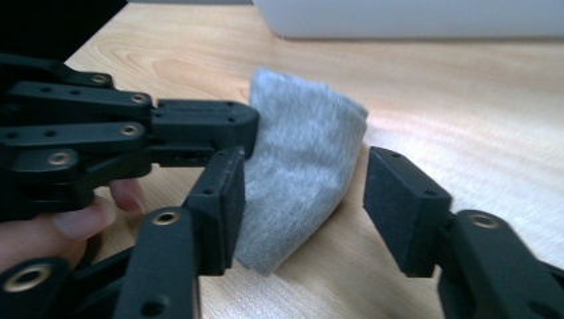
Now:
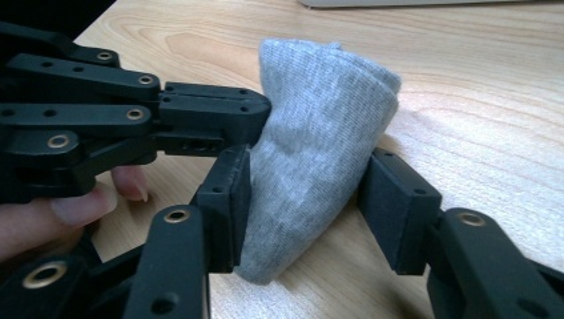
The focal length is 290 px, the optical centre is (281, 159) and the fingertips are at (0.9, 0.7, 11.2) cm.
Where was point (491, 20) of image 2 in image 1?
[431, 54]
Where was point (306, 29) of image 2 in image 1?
[280, 58]
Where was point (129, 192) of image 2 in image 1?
[128, 205]
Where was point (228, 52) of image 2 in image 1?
[211, 78]
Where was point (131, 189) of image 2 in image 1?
[129, 202]
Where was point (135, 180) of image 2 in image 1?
[132, 193]
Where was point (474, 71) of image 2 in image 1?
[416, 97]
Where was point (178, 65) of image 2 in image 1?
[165, 90]
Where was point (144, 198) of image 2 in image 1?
[142, 211]
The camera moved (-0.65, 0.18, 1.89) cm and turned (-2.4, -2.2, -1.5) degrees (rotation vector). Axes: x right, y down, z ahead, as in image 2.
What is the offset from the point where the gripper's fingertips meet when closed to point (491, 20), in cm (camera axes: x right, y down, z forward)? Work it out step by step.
Same point in image 1: (431, 54)
Lens distortion: small
Without the rotation = (431, 54) rotated by (2.4, 2.2, 1.5) degrees = (451, 42)
Parallax in x = 451 - 491 = -40 px
Pixels from centre = 451 - 281 = 170 px
Depth = (focal length · move right - pixels from centre · move ahead) / parallax = (290 · (-0.65) - 170 · 1.89) / (-40) = (-188.5 - 321.3) / (-40) = -509.8 / (-40) = 12.7 cm
Right of the camera = (x - centre x) · depth / focal length = (491 - 281) · 12.7 / 290 = 9.2 cm
Down from the camera = (y - centre y) · depth / focal length = (20 - 159) · 12.7 / 290 = -6.1 cm
From the fingertips = (right, down, depth) - fingertips = (9.2, -6.1, 12.7) - (0.9, 0.7, 11.2) = (8.3, -6.8, 1.5) cm
Between the fingers? no
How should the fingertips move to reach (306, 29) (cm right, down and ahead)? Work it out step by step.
Same point in image 1: (280, 58)
Lens distortion: small
Without the rotation = (280, 58) rotated by (2.4, 2.2, 1.5) degrees = (294, 44)
Parallax in y = 44 - 29 = 15 px
Pixels from centre = 44 - 159 = -115 px
Depth = (focal length · move down - pixels from centre · move ahead) / parallax = (290 · 0.18 - (-115) · 1.89) / 15 = (52.2 - (-217.35)) / 15 = 269.55 / 15 = 18.0 cm
Right of the camera = (x - centre x) · depth / focal length = (306 - 281) · 18.0 / 290 = 1.6 cm
Down from the camera = (y - centre y) · depth / focal length = (29 - 159) · 18.0 / 290 = -8.1 cm
From the fingertips = (right, down, depth) - fingertips = (1.6, -8.1, 18.0) - (0.9, 0.7, 11.2) = (0.7, -8.8, 6.8) cm
Between the fingers? no
